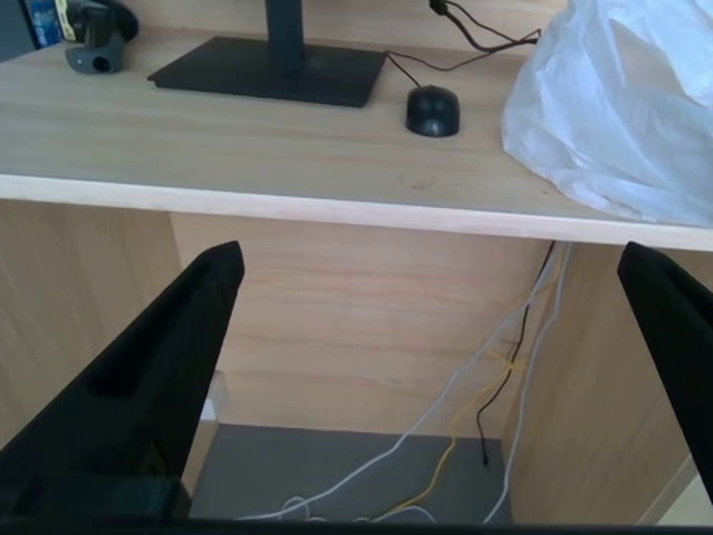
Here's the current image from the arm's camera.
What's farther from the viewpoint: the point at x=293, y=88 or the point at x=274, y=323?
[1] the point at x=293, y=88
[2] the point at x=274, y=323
2

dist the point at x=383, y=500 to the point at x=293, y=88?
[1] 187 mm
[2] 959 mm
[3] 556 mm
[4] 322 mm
2

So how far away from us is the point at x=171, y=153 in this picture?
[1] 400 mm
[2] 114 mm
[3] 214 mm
1

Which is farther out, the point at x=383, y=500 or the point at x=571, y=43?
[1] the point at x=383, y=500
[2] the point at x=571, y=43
1

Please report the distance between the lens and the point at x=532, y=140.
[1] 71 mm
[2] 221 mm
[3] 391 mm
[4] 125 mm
3

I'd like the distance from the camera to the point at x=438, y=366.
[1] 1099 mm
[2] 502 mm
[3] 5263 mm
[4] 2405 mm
1

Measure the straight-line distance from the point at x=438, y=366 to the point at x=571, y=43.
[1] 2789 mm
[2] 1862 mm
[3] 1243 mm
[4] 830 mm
4

